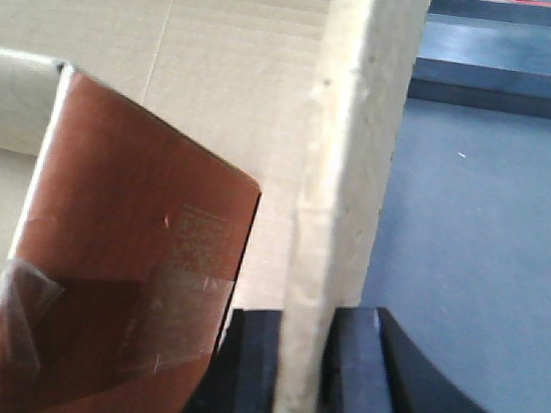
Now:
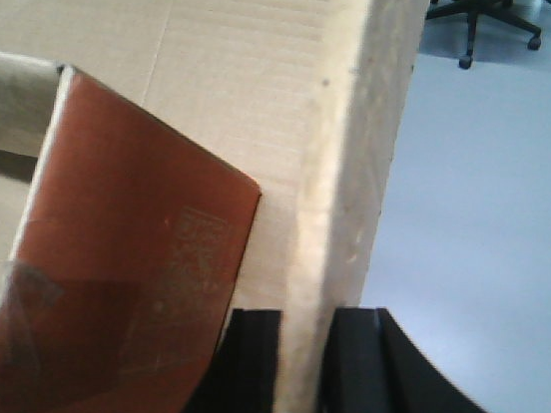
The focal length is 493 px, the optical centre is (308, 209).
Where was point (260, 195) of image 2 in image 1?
[260, 194]
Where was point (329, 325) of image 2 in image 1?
on the gripper
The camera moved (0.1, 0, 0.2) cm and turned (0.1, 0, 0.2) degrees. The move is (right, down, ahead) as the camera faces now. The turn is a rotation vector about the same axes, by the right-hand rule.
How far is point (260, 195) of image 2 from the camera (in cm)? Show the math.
In image 1: (260, 194)
Lens distortion: small
Corrected for the turn = (260, 194) rotated by (-0.1, 0, -0.2) degrees = (260, 195)
Disparity in x = 260 - 260 = 0 px, too small to triangulate
Depth by eye ≈ 27.5 cm
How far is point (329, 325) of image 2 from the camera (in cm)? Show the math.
In image 1: it moves with the camera, so can't triangulate
Depth by eye ≈ 9.8 cm
